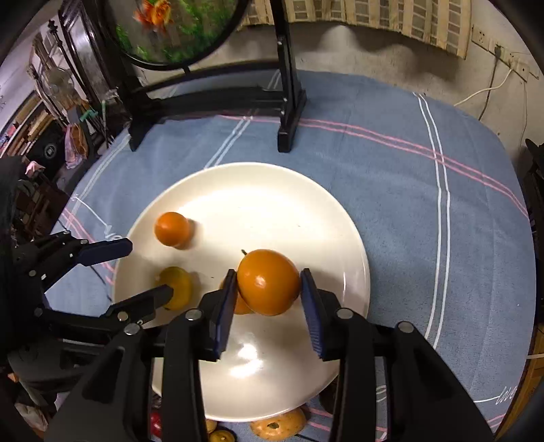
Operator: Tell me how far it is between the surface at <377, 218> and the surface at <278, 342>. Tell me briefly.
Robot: About 6.0 inches.
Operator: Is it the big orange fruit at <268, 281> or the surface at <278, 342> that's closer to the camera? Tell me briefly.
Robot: The big orange fruit at <268, 281> is nearer.
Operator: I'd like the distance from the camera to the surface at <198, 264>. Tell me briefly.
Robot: About 8.1 inches from the camera.
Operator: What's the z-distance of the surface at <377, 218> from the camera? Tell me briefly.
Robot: Approximately 7.7 inches.
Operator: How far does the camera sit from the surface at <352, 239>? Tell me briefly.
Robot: I'd estimate 6.5 inches.
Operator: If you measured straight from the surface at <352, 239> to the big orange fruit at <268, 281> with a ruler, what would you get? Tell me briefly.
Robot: Straight line: 3.7 inches.
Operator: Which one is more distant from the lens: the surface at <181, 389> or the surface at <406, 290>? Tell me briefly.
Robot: the surface at <406, 290>
